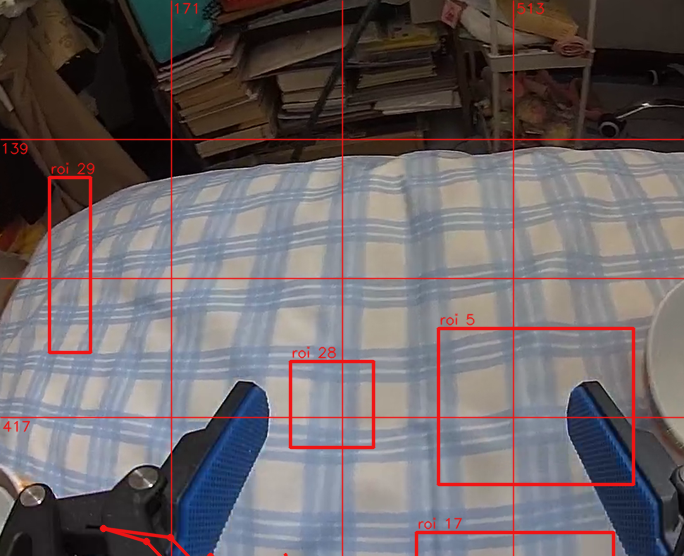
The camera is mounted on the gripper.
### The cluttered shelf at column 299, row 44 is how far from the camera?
86.1cm

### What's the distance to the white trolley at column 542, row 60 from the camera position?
62.9cm

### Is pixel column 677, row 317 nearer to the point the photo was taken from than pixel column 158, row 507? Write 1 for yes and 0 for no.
0

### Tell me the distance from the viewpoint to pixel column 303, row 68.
87.5cm

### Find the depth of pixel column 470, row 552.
17.8cm

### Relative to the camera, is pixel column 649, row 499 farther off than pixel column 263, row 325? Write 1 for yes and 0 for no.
0

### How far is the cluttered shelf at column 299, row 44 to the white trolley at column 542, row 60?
51.9cm

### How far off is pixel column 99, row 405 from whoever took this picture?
28.8cm

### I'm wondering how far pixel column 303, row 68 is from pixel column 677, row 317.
88.8cm

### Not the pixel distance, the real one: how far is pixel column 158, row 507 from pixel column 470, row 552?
17.2cm

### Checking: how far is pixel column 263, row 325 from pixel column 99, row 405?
15.2cm

